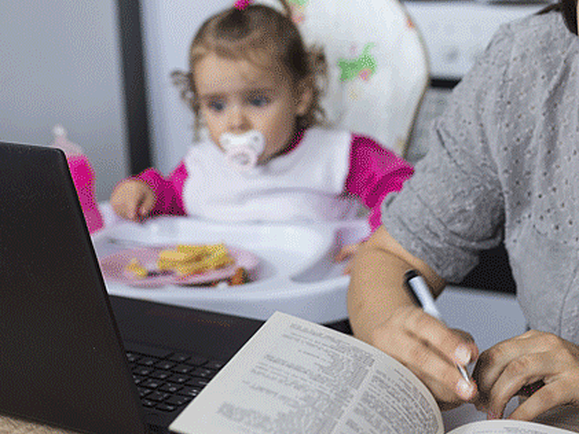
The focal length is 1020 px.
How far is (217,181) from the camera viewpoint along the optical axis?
5.82 ft

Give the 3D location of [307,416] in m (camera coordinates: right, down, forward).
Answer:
(0.01, 0.12, 0.63)

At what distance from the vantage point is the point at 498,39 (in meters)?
1.10

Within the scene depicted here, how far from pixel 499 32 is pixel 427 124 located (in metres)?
1.27

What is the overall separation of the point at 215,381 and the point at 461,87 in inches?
22.6

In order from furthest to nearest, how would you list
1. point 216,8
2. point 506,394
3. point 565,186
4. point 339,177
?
point 216,8, point 339,177, point 565,186, point 506,394

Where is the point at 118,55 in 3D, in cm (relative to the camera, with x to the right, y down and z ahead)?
(-40, -39, 250)

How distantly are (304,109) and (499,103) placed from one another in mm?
757

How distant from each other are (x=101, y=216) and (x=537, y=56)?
82 cm

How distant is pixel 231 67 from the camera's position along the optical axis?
67.5 inches

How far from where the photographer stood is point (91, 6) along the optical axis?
7.93 ft

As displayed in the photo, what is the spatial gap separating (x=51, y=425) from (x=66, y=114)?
5.42ft

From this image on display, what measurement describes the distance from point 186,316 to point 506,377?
0.33 metres

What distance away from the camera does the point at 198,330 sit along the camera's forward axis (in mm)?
940

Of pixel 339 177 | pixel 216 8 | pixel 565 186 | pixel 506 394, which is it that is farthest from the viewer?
pixel 216 8

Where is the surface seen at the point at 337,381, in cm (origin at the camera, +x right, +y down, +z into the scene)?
(3, 11, 68)

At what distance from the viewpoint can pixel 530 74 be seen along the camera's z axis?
105 cm

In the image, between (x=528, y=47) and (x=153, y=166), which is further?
(x=153, y=166)

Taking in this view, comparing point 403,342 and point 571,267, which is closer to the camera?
point 403,342

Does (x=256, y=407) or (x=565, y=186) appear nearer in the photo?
(x=256, y=407)

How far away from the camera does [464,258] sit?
3.54ft

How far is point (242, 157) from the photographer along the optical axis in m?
1.71

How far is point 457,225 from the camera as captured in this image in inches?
41.8
